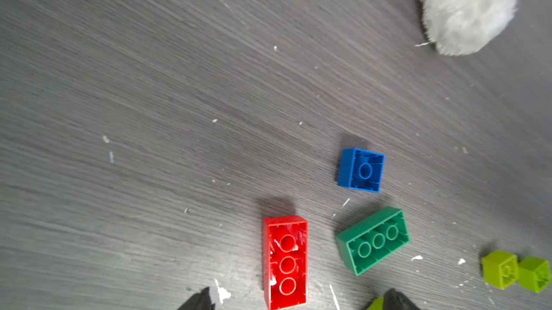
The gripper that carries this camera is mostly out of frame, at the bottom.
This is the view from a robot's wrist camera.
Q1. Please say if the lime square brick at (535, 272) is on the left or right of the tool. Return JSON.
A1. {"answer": "right"}

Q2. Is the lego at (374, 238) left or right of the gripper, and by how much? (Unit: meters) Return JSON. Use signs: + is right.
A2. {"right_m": 0.076}

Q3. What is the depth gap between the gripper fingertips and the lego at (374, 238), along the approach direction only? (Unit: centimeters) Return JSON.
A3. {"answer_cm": 9.5}

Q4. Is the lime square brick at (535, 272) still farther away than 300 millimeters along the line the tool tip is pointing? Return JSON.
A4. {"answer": false}

